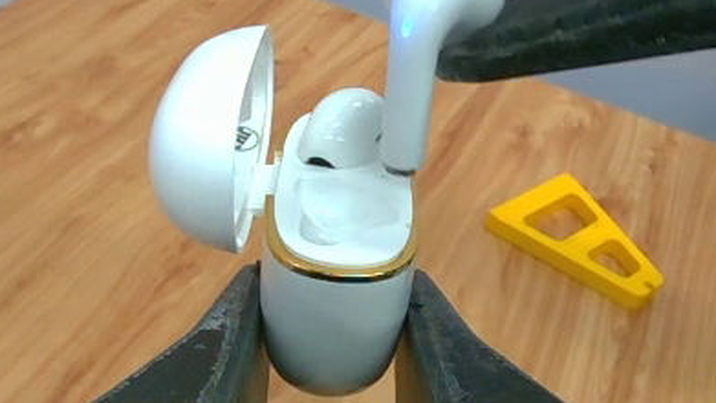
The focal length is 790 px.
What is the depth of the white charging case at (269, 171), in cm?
11.2
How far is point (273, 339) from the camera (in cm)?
11.6
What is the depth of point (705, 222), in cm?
66.7
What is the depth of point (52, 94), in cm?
67.4
